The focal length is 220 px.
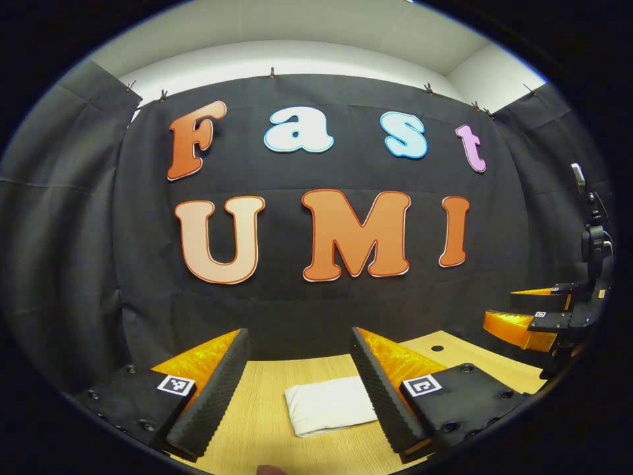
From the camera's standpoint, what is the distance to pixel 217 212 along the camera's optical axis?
580 millimetres

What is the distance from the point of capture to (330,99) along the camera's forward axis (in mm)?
566

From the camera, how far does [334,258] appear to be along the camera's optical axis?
2.026 feet

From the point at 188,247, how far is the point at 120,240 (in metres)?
0.28

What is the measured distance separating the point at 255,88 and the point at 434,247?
0.89m

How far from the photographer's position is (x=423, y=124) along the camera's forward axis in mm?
598

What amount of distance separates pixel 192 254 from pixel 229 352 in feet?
1.92

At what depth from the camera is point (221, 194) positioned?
1.887ft

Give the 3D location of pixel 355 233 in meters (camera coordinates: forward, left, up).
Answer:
(0.609, -0.113, 0.014)

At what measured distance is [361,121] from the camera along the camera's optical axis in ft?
1.92

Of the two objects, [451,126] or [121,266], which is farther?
[451,126]

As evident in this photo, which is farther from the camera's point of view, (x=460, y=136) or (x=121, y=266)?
(x=460, y=136)

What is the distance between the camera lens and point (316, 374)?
1.962 feet

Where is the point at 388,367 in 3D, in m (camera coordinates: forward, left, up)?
(0.082, -0.037, -0.072)

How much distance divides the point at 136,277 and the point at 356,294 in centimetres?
75.2

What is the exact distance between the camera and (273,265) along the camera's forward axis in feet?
1.99

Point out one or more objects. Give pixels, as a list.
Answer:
- wooden table [268, 422]
